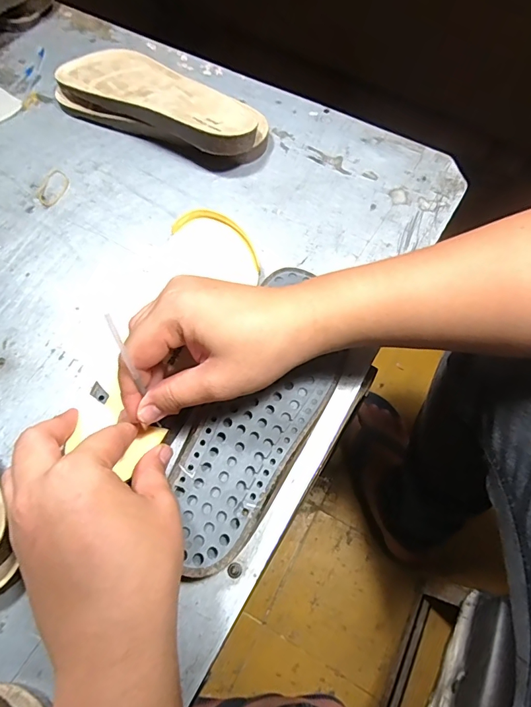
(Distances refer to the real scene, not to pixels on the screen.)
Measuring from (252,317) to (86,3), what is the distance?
1.542 meters

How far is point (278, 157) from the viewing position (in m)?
0.486

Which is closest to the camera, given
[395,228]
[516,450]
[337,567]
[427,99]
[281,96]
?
[516,450]

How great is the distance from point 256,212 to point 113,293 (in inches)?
6.67

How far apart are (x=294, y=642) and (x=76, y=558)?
0.598m

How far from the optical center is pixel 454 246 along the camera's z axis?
0.950 ft

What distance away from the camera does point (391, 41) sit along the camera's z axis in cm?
102.2

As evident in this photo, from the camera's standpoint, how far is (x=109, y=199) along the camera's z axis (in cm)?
46.6

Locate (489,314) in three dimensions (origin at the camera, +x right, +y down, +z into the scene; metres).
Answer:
(0.144, -0.025, 0.276)

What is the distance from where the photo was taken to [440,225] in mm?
447

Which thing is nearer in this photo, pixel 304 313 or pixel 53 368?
pixel 304 313

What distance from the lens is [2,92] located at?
1.752ft

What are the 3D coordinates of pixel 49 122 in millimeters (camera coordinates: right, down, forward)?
(-258, -276, 514)

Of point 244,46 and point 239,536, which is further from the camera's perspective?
point 244,46

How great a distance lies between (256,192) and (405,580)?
652mm

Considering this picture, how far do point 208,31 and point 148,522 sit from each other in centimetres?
143.4

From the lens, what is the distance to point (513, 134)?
111.5 cm

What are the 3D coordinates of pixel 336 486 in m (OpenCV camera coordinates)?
(0.128, 0.241, 0.776)

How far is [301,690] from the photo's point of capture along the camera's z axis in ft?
2.140

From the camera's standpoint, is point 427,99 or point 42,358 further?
point 427,99

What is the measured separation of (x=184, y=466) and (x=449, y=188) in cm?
39.8

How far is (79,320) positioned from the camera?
406mm

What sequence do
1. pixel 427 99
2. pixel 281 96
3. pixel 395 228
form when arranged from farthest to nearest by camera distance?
pixel 427 99 > pixel 281 96 > pixel 395 228
